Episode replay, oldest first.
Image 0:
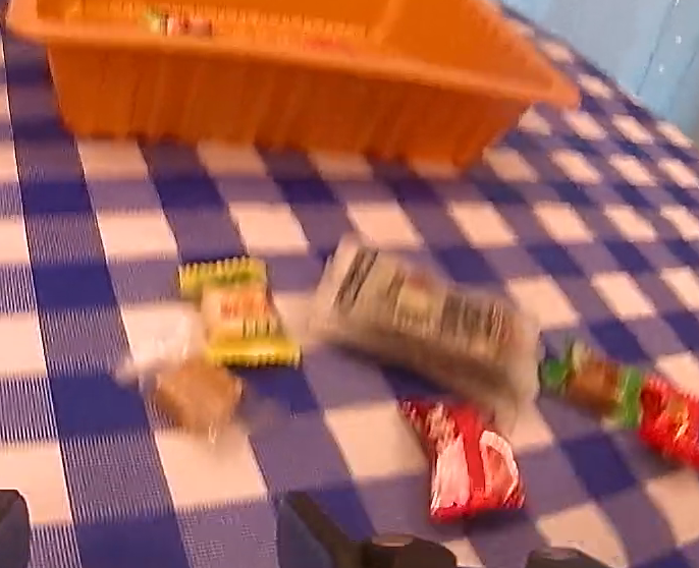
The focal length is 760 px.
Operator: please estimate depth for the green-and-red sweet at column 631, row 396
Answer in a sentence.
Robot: I'd say 0.280 m.
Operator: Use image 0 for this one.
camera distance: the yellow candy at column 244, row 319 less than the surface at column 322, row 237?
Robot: Yes
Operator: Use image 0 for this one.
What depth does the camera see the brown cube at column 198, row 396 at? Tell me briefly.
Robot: Approximately 0.222 m.
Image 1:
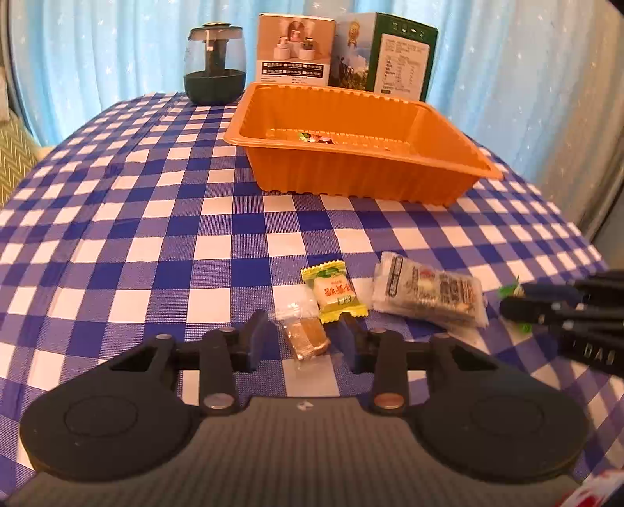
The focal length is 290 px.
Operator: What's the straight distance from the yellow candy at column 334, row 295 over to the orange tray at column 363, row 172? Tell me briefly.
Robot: Roughly 0.127 m in a straight line.
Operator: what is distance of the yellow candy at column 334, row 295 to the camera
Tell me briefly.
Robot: About 0.183 m from the camera.
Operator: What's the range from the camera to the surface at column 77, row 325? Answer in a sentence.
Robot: It's 0.149 m away.
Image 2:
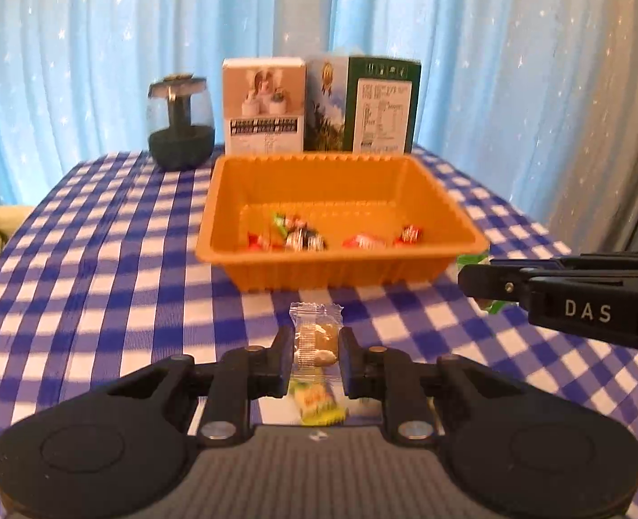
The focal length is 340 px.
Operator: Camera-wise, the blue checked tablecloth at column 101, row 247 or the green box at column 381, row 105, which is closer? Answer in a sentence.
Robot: Pretty sure it's the blue checked tablecloth.
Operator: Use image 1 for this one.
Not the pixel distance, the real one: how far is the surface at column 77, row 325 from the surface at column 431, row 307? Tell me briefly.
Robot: About 0.236 m apart.
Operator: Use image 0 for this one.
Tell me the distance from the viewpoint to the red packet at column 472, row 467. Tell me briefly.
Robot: 0.229 m, roughly.
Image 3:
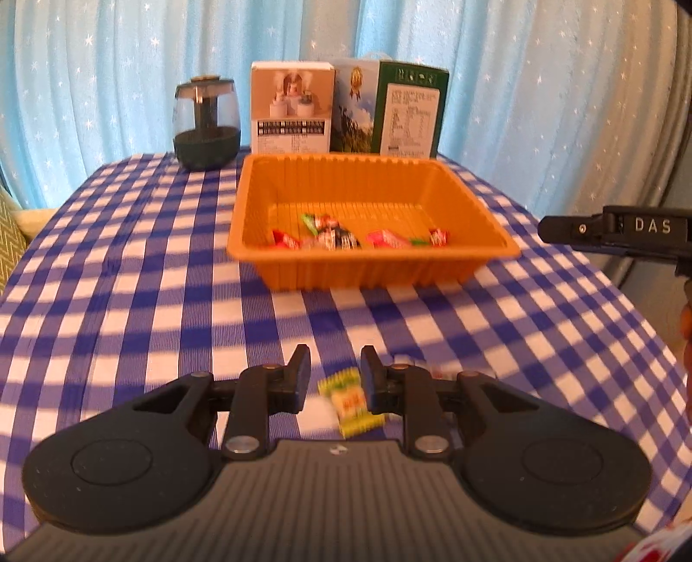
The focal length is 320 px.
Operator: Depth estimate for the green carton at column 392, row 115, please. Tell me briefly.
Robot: Looks like 0.438 m.
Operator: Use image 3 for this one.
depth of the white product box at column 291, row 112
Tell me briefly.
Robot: About 0.474 m from the camera.
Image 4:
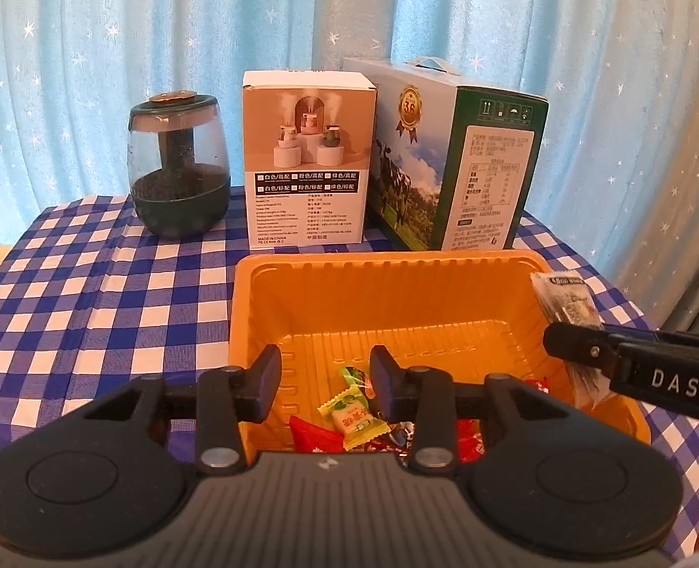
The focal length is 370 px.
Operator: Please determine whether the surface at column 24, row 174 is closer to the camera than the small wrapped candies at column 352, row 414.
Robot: No
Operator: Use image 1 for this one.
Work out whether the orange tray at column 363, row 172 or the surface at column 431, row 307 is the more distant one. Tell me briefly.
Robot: Looks like the orange tray at column 363, row 172.
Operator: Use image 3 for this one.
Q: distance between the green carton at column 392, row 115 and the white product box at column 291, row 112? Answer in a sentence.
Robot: That's roughly 0.162 m.
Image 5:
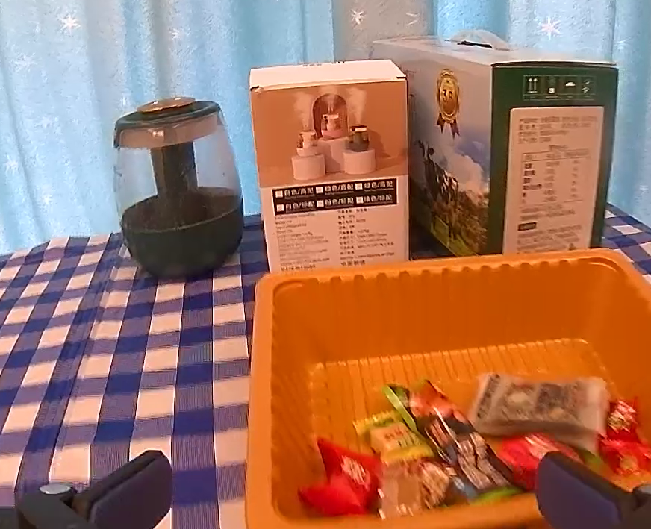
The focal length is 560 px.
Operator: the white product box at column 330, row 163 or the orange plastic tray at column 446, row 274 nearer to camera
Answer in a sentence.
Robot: The orange plastic tray is nearer.
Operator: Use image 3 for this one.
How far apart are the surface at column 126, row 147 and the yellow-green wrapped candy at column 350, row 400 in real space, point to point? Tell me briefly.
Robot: Close to 0.963 m.
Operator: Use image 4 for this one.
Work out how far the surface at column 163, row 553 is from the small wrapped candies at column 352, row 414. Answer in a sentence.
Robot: It comes to 0.212 m.
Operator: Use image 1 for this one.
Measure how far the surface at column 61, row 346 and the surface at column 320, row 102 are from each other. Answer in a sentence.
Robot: It's about 0.404 m.
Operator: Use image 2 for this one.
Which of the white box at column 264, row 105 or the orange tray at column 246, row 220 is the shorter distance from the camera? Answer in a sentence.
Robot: That's the orange tray.
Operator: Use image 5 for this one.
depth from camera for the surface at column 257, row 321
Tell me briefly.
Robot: Close to 0.343 m.
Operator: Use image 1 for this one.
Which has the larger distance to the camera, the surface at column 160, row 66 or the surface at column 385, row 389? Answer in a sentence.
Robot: The surface at column 160, row 66 sits farther back.
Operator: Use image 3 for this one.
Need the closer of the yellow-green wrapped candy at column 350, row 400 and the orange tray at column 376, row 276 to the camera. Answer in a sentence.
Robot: That would be the yellow-green wrapped candy.
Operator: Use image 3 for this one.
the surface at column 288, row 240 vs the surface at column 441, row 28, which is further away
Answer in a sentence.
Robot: The surface at column 441, row 28 is the farther one.
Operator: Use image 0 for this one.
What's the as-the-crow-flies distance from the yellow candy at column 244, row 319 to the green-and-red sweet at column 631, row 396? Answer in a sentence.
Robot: It's about 0.151 m.
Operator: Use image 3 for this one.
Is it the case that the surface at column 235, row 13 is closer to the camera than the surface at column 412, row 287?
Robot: No
